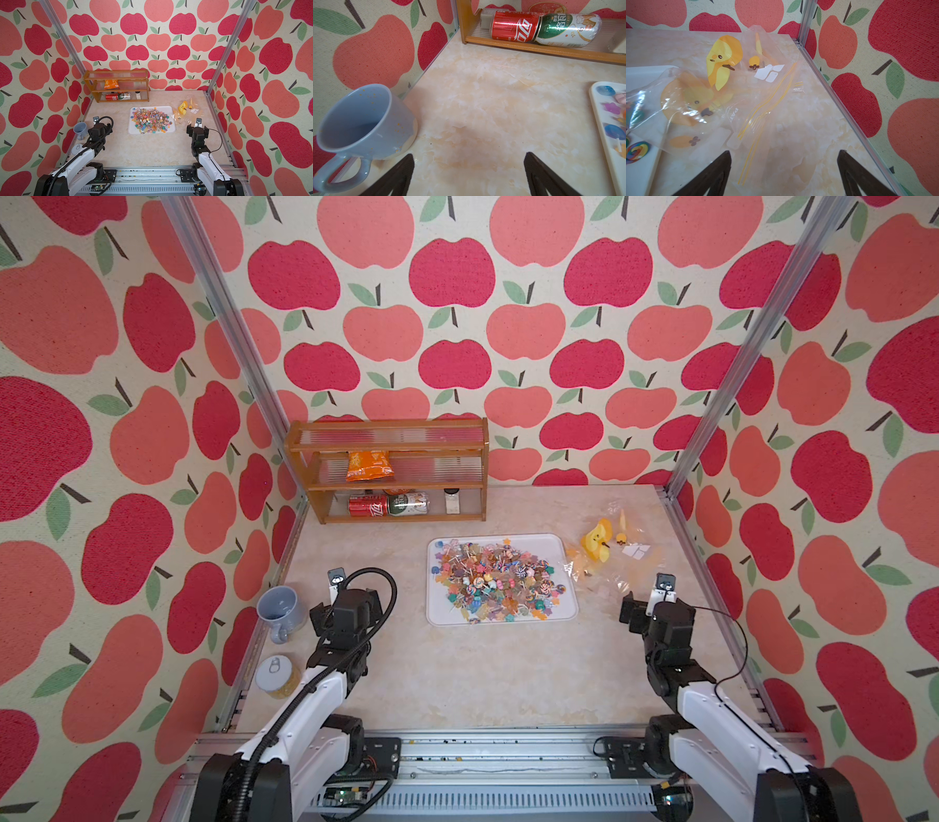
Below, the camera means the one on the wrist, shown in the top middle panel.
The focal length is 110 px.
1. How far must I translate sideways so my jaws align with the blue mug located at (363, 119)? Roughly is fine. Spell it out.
left eighteen centimetres
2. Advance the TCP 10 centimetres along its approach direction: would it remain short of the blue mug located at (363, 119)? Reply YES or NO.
NO
